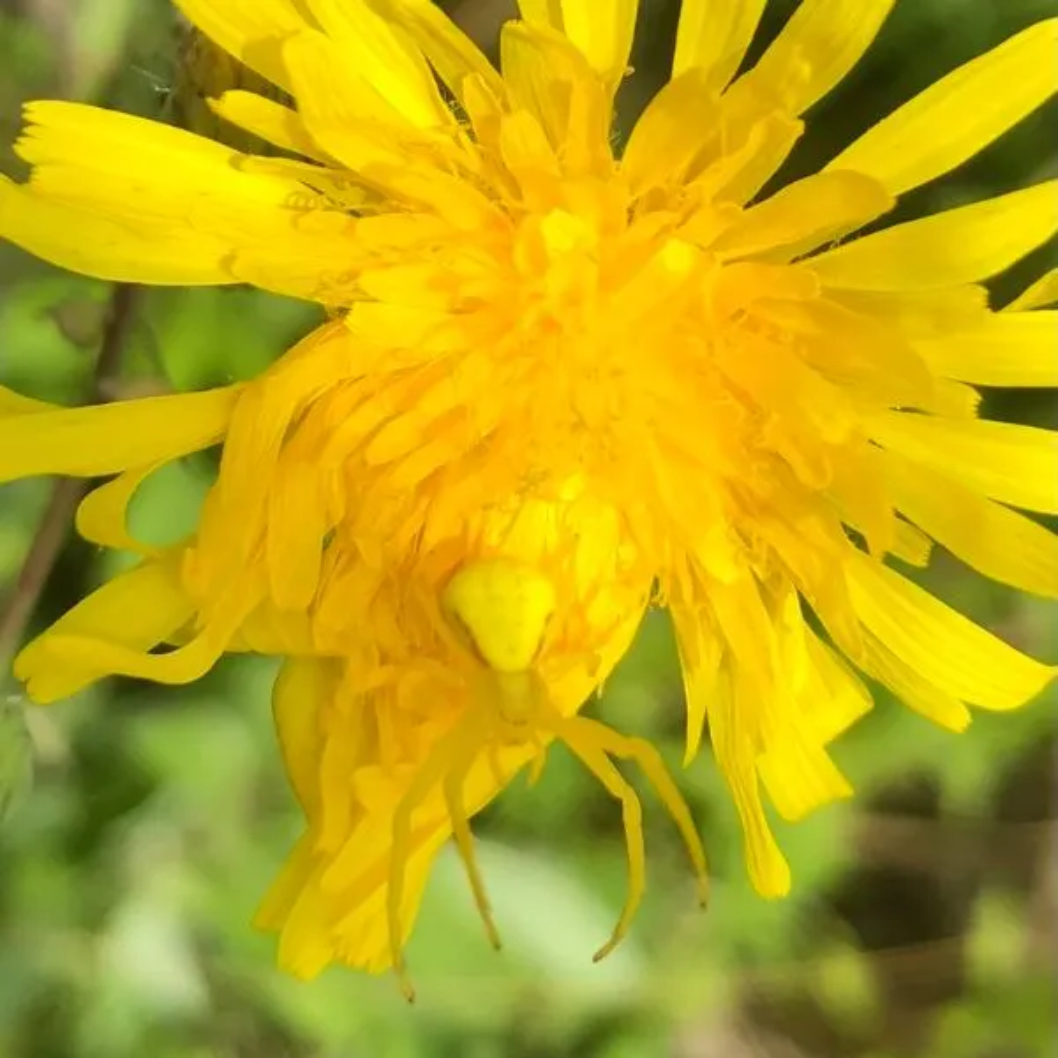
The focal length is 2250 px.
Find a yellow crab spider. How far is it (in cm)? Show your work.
Pixel: (521, 720)
Endpoints: (496, 558), (598, 960)
Apparent span = sqrt((598 - 496)^2 + (960 - 558)^2) = 415 px
Actual span ≈ 1.4 cm
Depth = focal length * actual span / apparent span = 2250 * 1.4 / 415 = 7.6 cm
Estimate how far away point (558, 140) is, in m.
0.07
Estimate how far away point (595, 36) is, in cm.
7.4
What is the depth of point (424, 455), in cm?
7.5
